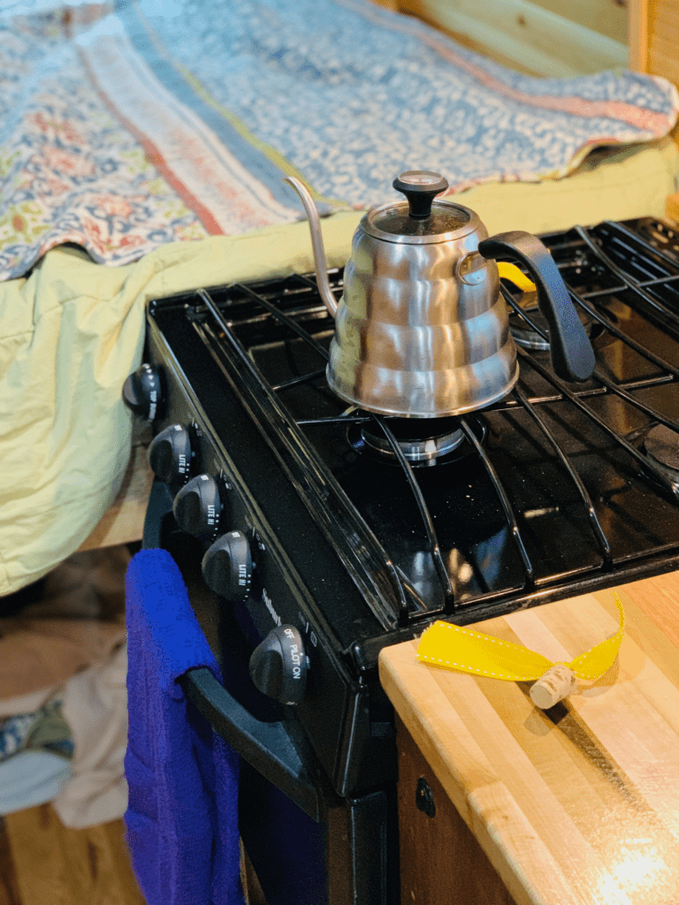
the gas burner flame ring at column 414, row 441 observed depth = 1115 millimetres
the gas burner flame ring at column 414, row 441 longest visible dimension = 108 millimetres
the kettle lid at column 419, row 212 tip-to-tip length = 79 millimetres
the stainless steel kettle at column 435, row 306 end-to-end length = 271 millimetres
the yellow ribbon at column 507, row 654 width (real) = 25 millimetres
the oven door handle at column 254, row 740 / the stainless steel kettle at column 435, row 306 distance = 350 millimetres
